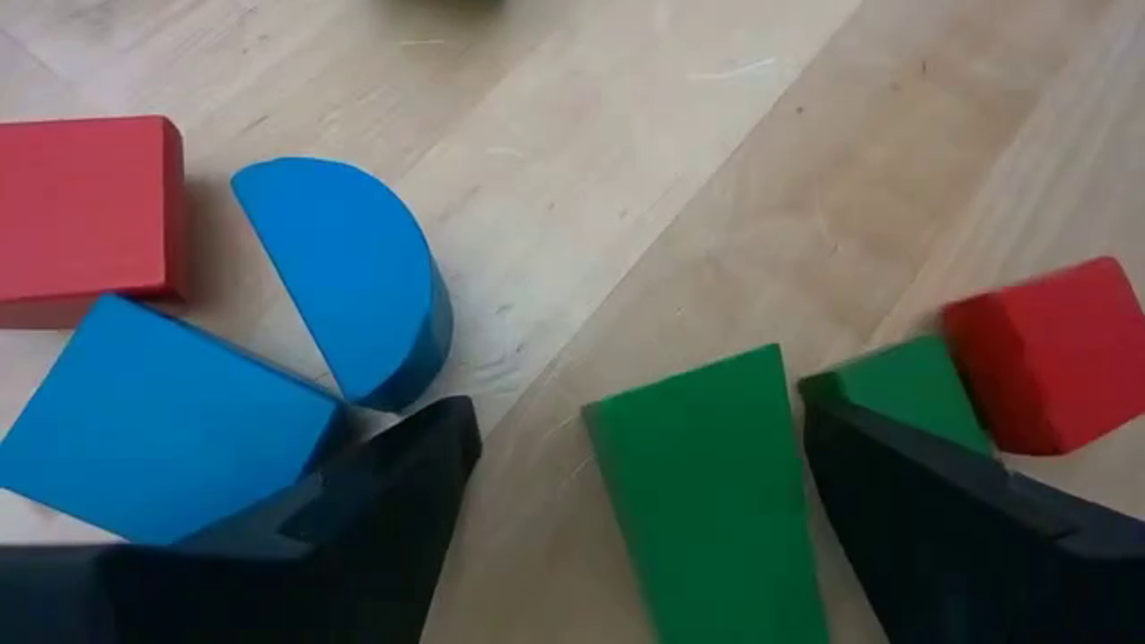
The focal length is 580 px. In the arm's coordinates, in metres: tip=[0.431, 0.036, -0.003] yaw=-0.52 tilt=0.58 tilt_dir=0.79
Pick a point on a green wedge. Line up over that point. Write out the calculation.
Green wedge: pixel (718, 492)
Going straight down, the gripper lands at: (630, 428)
Error right in the picture ≈ 0.007 m
Error up in the picture ≈ -0.011 m
Picture right, in the arm's axes = (cos(yaw), sin(yaw)) = (cos(-0.52), sin(-0.52)) = (0.868, -0.497)
Picture up, in the arm's axes = (-sin(yaw), cos(yaw)) = (0.497, 0.868)
Move = error right × picture right + error up × picture up = 0.007 × (0.868, -0.497) + (-0.011) × (0.497, 0.868) = (0.001, -0.013) m
New position = tip + move = (0.431, 0.036) + (0.001, -0.013) = (0.432, 0.023) m
Distance to move = √(0.001² + (-0.013)²) = 0.013 m
Lined up before moving (within 0.02 m)? 0.013 < 0.02, so yes
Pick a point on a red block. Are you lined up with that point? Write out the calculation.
Red block: pixel (1054, 351)
Going straight down, the gripper lands at: (630, 428)
Error right in the picture ≈ 0.074 m
Error up in the picture ≈ 0.012 m
Picture right, in the arm's axes = (cos(yaw), sin(yaw)) = (cos(-0.52), sin(-0.52)) = (0.868, -0.497)
Picture up, in the arm's axes = (-sin(yaw), cos(yaw)) = (0.497, 0.868)
Move = error right × picture right + error up × picture up = 0.074 × (0.868, -0.497) + 0.012 × (0.497, 0.868) = (0.070, -0.026) m
New position = tip + move = (0.431, 0.036) + (0.070, -0.026) = (0.501, 0.010) m
Distance to move = √(0.070² + (-0.026)²) = 0.075 m
Lined up (within 0.02 m)? 0.075 ≥ 0.02, so no
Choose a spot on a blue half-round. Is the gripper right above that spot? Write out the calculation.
Blue half-round: pixel (349, 269)
Going straight down, the gripper lands at: (630, 428)
Error right in the picture ≈ -0.046 m
Error up in the picture ≈ 0.021 m
Picture right, in the arm's axes = (cos(yaw), sin(yaw)) = (cos(-0.52), sin(-0.52)) = (0.868, -0.497)
Picture up, in the arm's axes = (-sin(yaw), cos(yaw)) = (0.497, 0.868)
Move = error right × picture right + error up × picture up = -0.046 × (0.868, -0.497) + 0.021 × (0.497, 0.868) = (-0.029, 0.041) m
New position = tip + move = (0.431, 0.036) + (-0.029, 0.041) = (0.402, 0.077) m
Distance to move = √((-0.029)² + 0.041²) = 0.050 m
Lined up (within 0.02 m)? 0.050 ≥ 0.02, so no
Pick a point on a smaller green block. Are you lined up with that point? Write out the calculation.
Smaller green block: pixel (904, 387)
Going straight down, the gripper lands at: (630, 428)
Error right in the picture ≈ 0.046 m
Error up in the picture ≈ 0.006 m
Picture right, in the arm's axes = (cos(yaw), sin(yaw)) = (cos(-0.52), sin(-0.52)) = (0.868, -0.497)
Picture up, in the arm's axes = (-sin(yaw), cos(yaw)) = (0.497, 0.868)
Move = error right × picture right + error up × picture up = 0.046 × (0.868, -0.497) + 0.006 × (0.497, 0.868) = (0.043, -0.018) m
New position = tip + move = (0.431, 0.036) + (0.043, -0.018) = (0.474, 0.018) m
Distance to move = √(0.043² + (-0.018)²) = 0.047 m
Lined up (within 0.02 m)? 0.047 ≥ 0.02, so no
